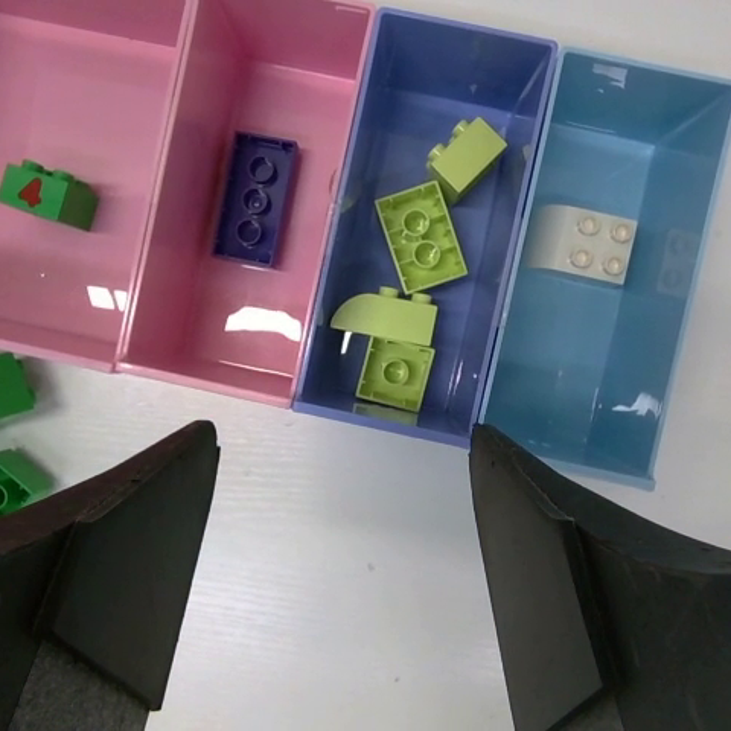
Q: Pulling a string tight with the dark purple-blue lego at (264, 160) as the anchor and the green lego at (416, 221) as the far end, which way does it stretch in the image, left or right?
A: right
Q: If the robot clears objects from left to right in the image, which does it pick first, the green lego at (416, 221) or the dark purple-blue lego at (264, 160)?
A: the dark purple-blue lego
